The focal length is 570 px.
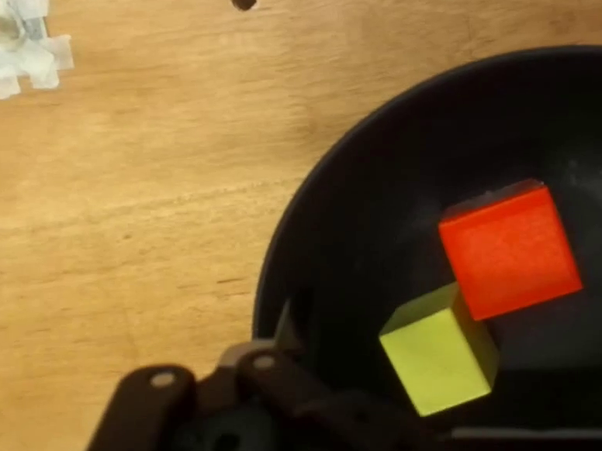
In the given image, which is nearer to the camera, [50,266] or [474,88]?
[474,88]

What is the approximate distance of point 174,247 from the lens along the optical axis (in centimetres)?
24.5

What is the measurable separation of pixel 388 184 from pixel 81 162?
134mm

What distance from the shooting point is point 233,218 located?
0.770 ft

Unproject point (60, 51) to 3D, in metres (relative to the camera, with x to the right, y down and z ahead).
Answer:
(-0.095, -0.069, 0.241)

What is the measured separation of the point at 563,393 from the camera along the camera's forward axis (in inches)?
8.14

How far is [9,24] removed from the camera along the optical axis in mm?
237

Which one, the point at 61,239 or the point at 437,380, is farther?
the point at 61,239

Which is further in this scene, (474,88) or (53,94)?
(53,94)

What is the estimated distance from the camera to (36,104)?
249mm

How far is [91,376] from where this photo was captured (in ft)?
0.883

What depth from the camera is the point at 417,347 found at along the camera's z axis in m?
0.185

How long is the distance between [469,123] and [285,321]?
85 mm

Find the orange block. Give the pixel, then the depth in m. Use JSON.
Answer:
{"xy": [511, 256], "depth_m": 0.180}

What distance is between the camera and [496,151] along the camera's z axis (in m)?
0.185

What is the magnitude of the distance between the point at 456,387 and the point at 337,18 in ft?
0.449

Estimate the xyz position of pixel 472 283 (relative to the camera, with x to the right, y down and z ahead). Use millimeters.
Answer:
(57, 19, 185)

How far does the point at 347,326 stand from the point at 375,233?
1.40 inches
